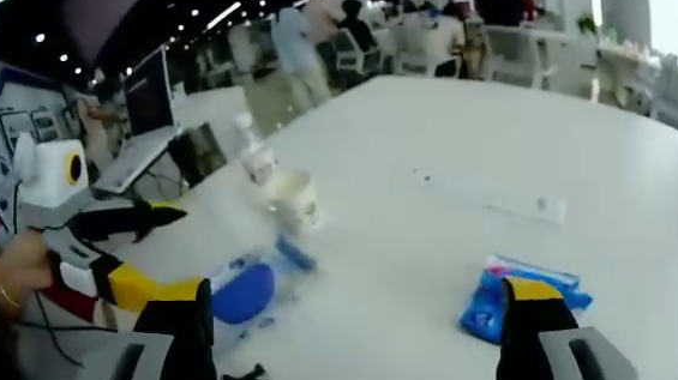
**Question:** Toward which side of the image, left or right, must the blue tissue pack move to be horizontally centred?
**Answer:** left

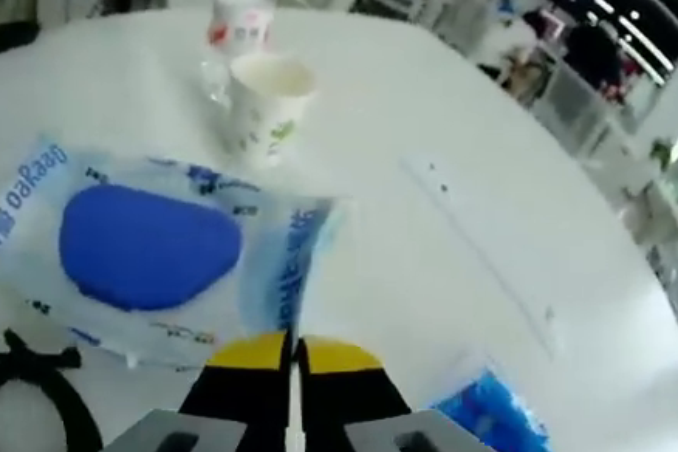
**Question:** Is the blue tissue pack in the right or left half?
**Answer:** left

